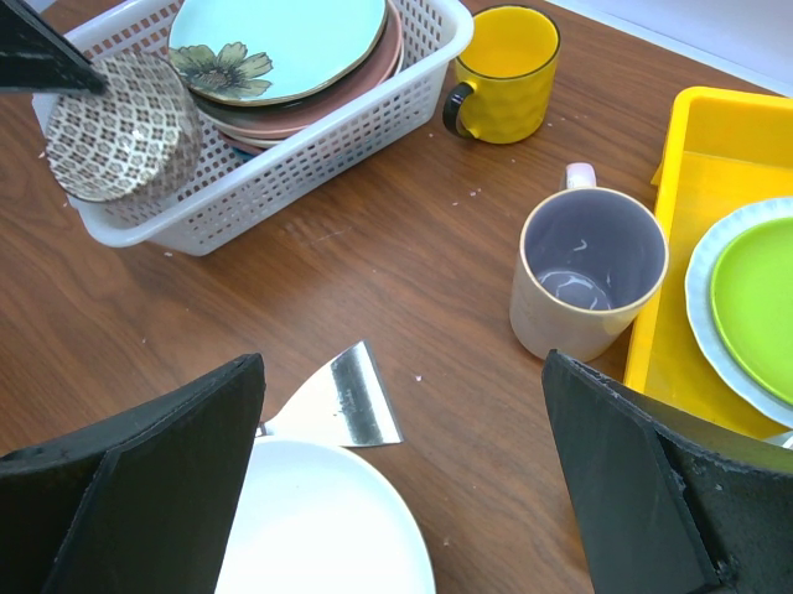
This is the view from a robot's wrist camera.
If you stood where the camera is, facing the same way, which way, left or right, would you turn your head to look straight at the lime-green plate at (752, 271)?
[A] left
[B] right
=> [B] right
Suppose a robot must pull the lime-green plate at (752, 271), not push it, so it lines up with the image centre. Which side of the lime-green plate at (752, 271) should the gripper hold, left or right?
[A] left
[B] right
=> [A] left
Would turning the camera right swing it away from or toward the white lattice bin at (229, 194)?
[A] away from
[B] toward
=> [A] away from
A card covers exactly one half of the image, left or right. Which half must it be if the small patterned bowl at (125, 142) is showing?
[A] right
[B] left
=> [A] right
